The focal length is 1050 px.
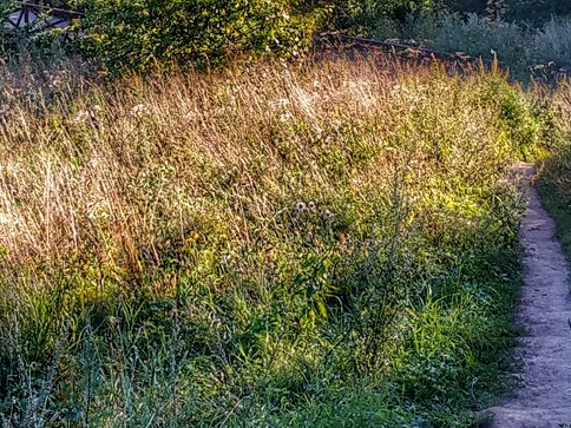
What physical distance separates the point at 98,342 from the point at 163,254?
1.08m

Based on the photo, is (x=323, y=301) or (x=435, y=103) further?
(x=435, y=103)

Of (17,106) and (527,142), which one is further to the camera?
(527,142)

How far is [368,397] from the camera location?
5451 millimetres

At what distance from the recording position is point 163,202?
22.4ft

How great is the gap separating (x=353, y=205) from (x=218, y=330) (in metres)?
1.99

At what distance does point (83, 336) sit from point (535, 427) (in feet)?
8.04

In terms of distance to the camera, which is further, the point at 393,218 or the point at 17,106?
the point at 17,106

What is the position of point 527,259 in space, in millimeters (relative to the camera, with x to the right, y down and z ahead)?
(2043, 376, 9281)

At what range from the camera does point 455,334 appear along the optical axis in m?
6.76

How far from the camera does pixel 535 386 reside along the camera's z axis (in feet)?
21.4

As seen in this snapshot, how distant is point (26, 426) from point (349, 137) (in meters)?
5.49

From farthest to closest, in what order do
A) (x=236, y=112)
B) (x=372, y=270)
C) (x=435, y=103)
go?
(x=435, y=103)
(x=236, y=112)
(x=372, y=270)

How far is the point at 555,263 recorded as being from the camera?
9268mm

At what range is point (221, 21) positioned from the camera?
11.4m

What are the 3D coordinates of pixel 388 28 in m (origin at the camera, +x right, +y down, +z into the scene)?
(2.15, -3.87, 22.00)

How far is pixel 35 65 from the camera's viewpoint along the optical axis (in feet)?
43.2

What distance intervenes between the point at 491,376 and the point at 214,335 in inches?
71.2

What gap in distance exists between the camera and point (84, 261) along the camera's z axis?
6.04 meters

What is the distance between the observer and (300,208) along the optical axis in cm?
714

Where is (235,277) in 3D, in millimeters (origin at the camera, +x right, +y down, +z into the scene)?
(-301, 376, 6294)

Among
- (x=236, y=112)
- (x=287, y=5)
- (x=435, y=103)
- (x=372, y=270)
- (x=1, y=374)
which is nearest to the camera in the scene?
(x=1, y=374)

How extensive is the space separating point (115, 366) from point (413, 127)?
190 inches
